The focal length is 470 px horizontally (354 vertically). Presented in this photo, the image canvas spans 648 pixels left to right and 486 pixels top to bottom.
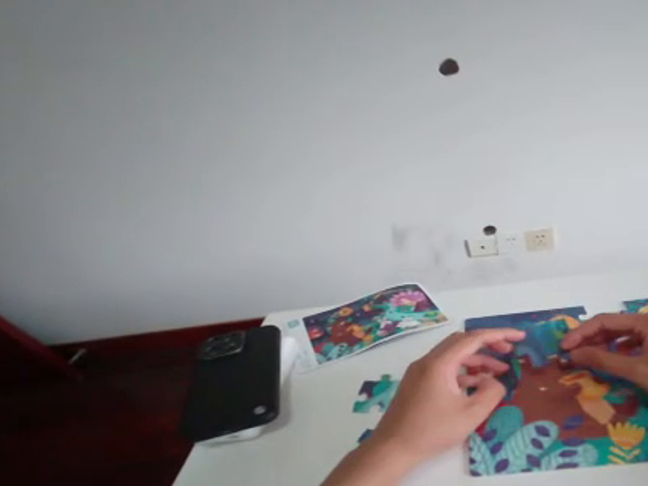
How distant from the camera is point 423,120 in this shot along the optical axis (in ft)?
4.181

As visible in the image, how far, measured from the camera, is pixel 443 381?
1.066 feet

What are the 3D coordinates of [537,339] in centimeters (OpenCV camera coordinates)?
(17.8, 10.7, 36.7)

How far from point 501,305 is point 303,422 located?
1.177 meters

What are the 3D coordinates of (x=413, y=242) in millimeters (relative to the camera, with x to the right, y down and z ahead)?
(274, -4, 1476)

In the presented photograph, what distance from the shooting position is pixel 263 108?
155.0cm

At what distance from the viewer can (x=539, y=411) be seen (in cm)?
34.4

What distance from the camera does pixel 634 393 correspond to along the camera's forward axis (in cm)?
32.2

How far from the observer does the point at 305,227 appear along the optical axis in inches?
67.28

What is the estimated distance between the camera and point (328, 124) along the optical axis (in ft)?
4.745

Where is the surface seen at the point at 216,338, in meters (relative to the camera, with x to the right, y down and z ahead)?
(-0.109, 0.138, 0.556)

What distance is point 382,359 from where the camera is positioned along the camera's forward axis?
0.487 m

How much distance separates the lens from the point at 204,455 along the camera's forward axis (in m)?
0.446
